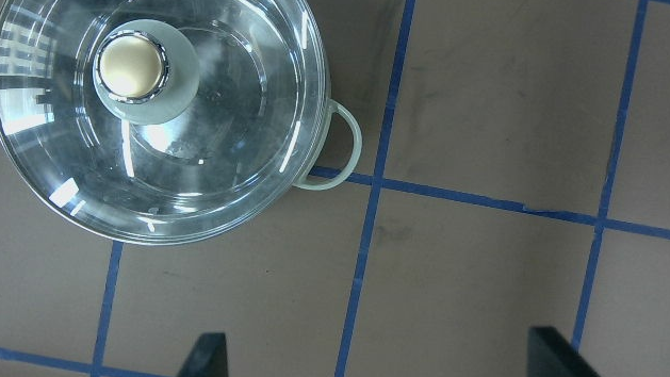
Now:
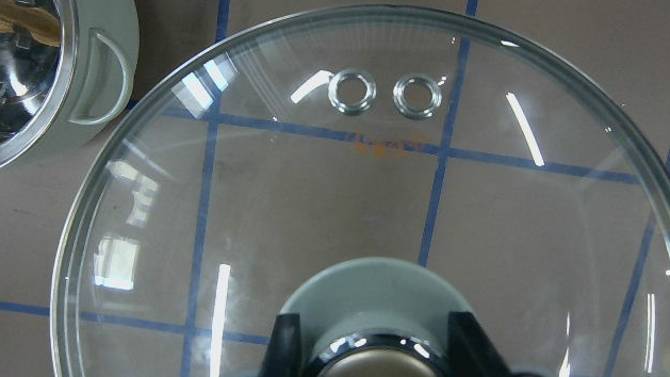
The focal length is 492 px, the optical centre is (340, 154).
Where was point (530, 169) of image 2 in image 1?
out of view
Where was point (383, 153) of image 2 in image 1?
[545, 222]
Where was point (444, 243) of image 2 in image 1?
[600, 315]
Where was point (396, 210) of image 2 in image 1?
[556, 280]
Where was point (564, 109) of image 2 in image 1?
out of view
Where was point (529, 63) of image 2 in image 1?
out of view
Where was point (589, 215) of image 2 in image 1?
out of view
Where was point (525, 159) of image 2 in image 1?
out of view
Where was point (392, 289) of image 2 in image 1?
out of view
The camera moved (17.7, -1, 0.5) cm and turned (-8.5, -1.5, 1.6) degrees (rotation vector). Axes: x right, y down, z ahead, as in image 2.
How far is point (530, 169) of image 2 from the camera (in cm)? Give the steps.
In image 1: out of view, so can't triangulate
Estimated depth: about 48.6 cm
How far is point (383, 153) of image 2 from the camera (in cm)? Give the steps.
In image 1: (545, 222)
Lens distortion: small
With the camera's turn undone = (545, 222) rotated by (8.5, 1.5, -1.6) degrees = (559, 143)
Parallax in x = 559 - 383 = 176 px
Pixels from centre = 559 - 340 = 219 px
Depth = (focal length * move right - pixels from centre * move ahead) / parallax = (492 * 17.7 - 219 * 0.5) / 176 = (8708.4 - 109.5) / 176 = 8598.9 / 176 = 48.9 cm
